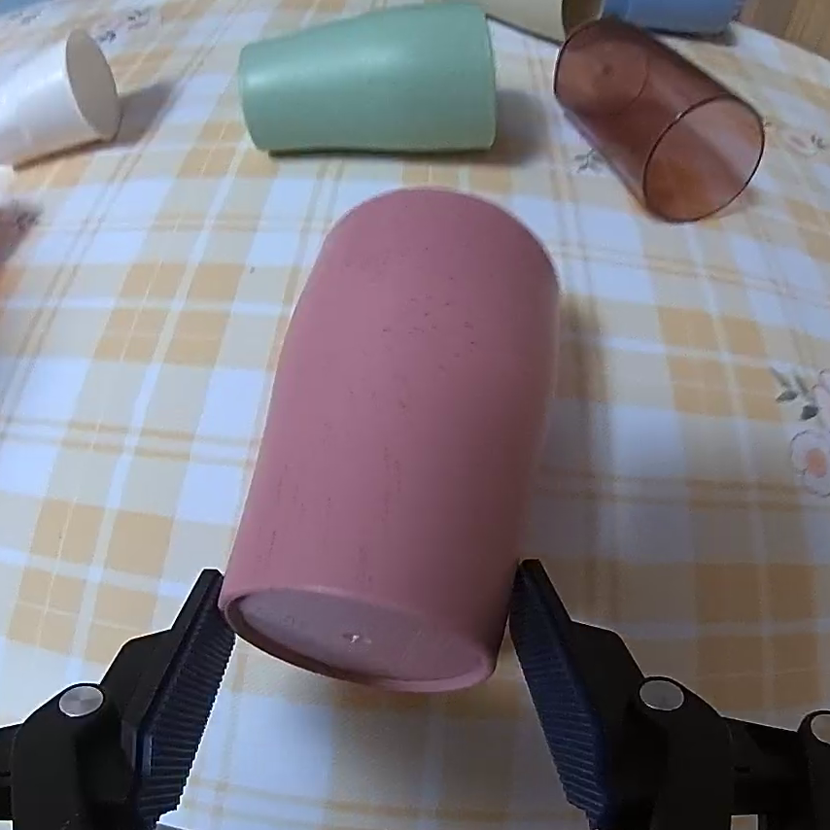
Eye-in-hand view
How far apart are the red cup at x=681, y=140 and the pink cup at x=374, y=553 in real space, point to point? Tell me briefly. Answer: Looks like 21.4cm.
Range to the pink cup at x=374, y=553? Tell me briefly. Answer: The camera is 9.6cm from the pink cup at x=374, y=553.
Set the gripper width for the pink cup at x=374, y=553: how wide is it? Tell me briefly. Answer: Best guess: 5.4cm.
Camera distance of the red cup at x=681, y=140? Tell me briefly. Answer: It's roughly 19.8cm from the lens.
